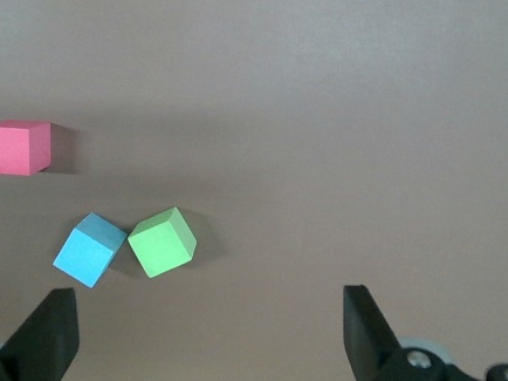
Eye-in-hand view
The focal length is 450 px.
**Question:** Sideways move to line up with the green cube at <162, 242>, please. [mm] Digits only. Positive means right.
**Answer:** -84

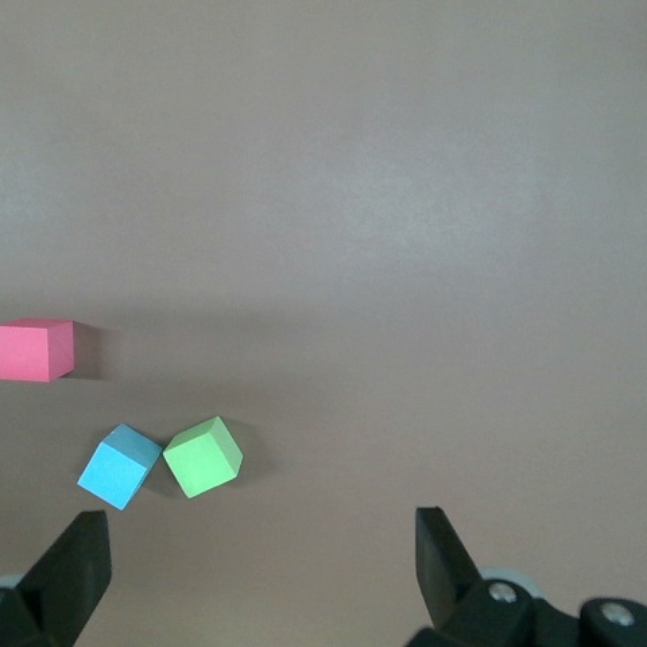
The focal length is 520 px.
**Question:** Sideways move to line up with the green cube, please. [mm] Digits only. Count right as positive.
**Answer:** -87

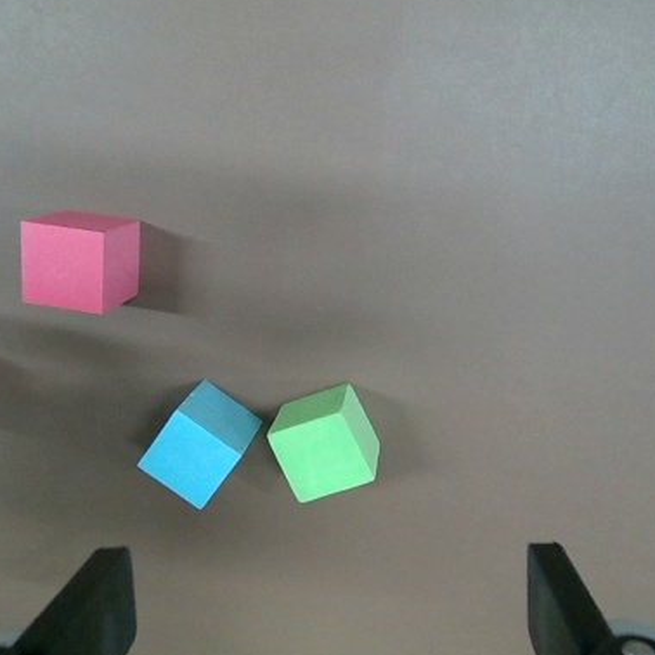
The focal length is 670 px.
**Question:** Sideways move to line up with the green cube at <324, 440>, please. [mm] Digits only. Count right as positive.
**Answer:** -23

